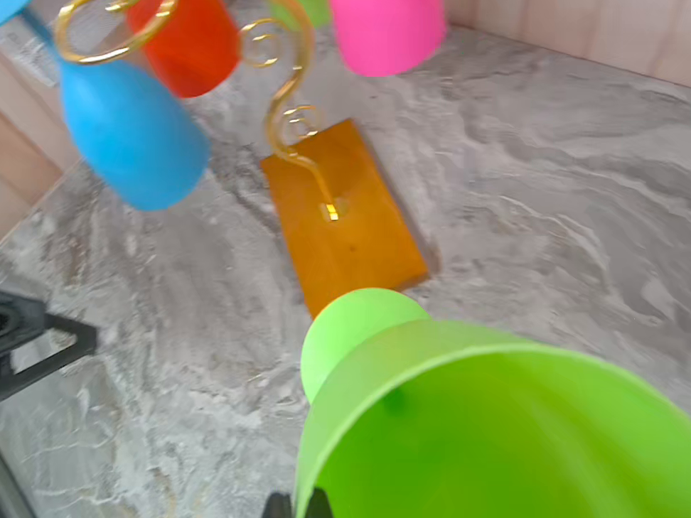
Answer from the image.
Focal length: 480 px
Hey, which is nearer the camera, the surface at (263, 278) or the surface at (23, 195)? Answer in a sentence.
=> The closer one is the surface at (263, 278).
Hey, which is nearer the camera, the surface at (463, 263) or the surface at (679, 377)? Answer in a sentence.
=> The closer one is the surface at (679, 377).
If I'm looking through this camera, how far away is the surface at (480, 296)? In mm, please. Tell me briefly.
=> About 461 mm from the camera.
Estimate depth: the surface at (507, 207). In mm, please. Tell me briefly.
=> 497 mm, roughly.
